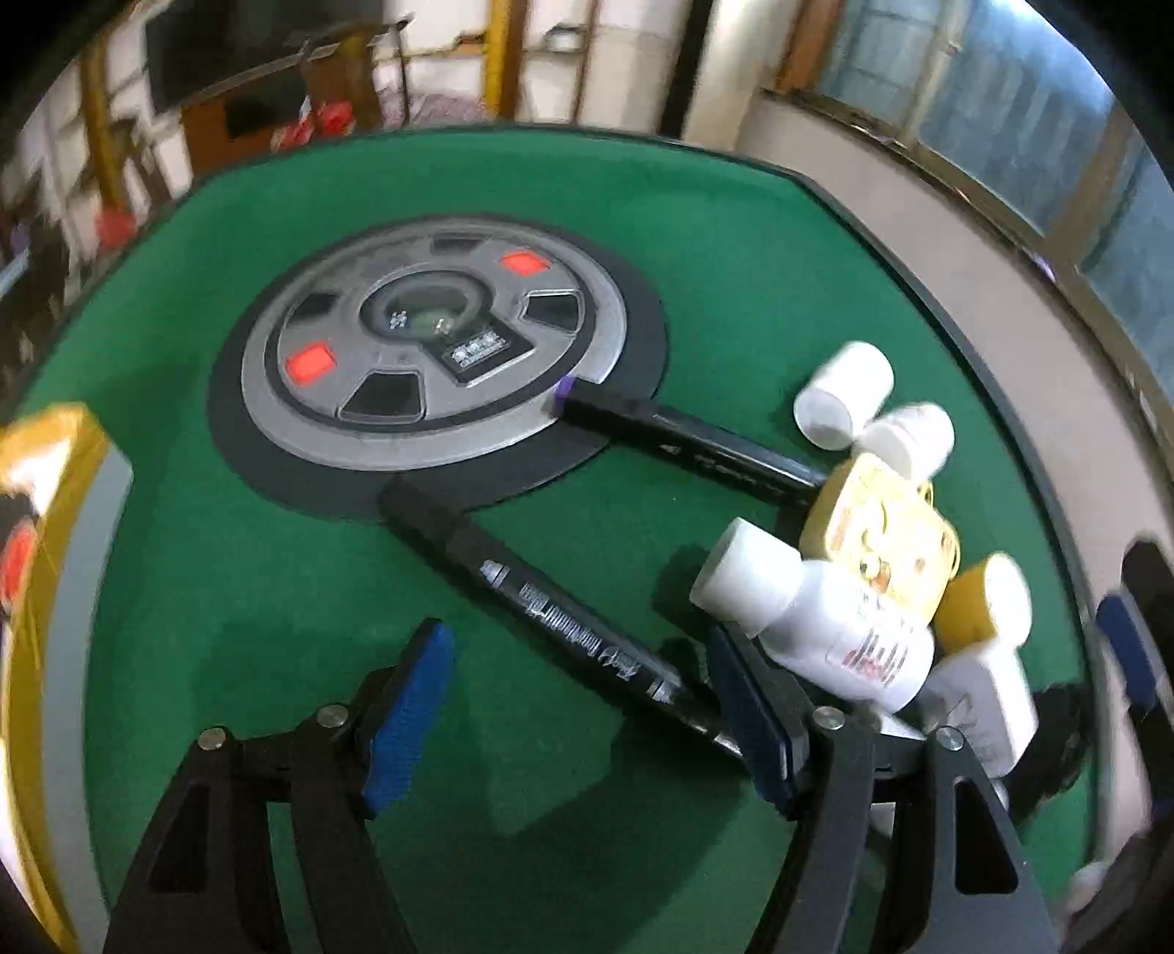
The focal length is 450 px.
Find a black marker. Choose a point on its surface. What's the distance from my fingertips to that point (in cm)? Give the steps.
Where the fingertips would meet: at (578, 623), depth: about 13.1 cm
Black marker: at (609, 654), depth: about 11.5 cm
Ahead = object depth - fingertip depth = 11.5 - 13.1 = -1.6 cm
Right of the fingertips: about 0.8 cm
Down from the fingertips: about 0.5 cm
Total distance = sqrt(ahead^2 + right^2 + down^2) = sqrt((-1.6)^2 + 0.8^2 + 0.5^2) = 1.9 cm
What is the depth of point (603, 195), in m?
0.304
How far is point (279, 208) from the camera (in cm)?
27.0
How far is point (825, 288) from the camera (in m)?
0.280
